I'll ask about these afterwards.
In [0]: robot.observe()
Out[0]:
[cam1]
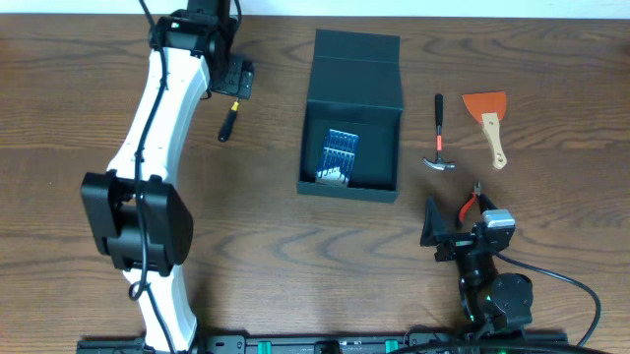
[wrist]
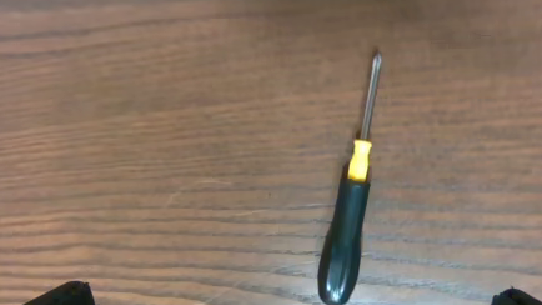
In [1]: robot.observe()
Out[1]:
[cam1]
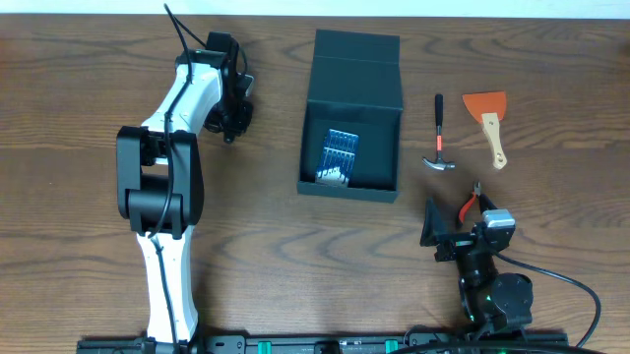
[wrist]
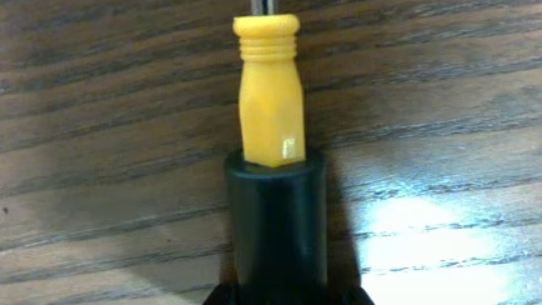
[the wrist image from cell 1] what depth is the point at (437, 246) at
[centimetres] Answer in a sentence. In camera coordinates, the point at (437, 246) has a depth of 8.8 centimetres.
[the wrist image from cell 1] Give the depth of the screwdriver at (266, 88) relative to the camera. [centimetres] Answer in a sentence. The estimated depth of the screwdriver at (266, 88) from the camera is 6.9 centimetres.
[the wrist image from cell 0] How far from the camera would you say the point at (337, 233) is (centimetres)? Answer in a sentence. The distance from the camera to the point at (337, 233) is 23.7 centimetres.
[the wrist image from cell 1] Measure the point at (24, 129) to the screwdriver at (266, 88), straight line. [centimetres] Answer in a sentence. A straight line from the point at (24, 129) to the screwdriver at (266, 88) would be 5.3 centimetres long.
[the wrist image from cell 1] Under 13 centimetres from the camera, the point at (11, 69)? yes
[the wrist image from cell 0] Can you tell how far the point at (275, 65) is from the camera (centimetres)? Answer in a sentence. The distance from the camera to the point at (275, 65) comes out to 25.9 centimetres.
